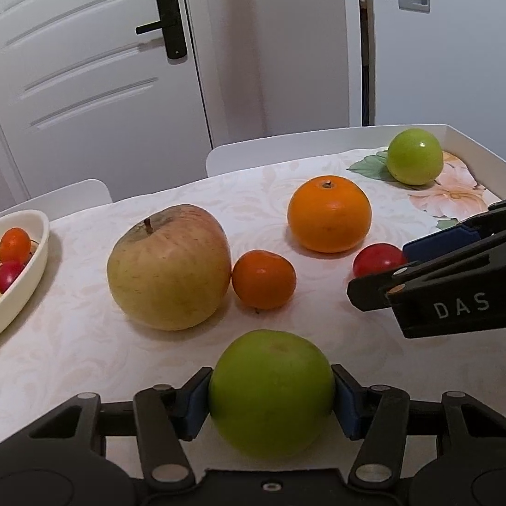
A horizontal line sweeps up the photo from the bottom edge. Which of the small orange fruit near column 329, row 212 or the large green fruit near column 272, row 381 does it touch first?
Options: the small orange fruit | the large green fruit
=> the large green fruit
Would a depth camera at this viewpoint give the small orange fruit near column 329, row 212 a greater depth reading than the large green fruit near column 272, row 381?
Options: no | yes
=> yes
